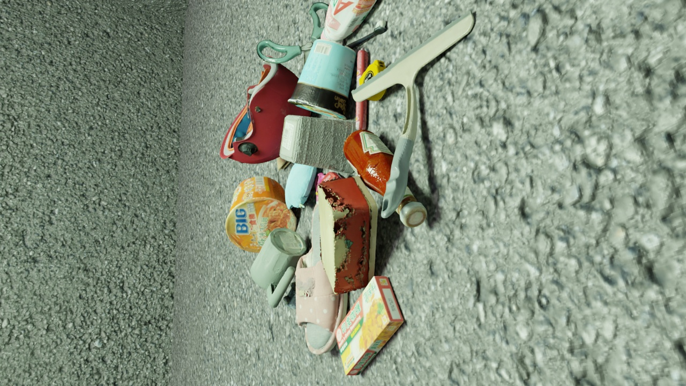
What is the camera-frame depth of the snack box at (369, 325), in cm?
73.6
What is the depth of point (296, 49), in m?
0.982
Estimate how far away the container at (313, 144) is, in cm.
85.6
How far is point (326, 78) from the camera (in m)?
0.826
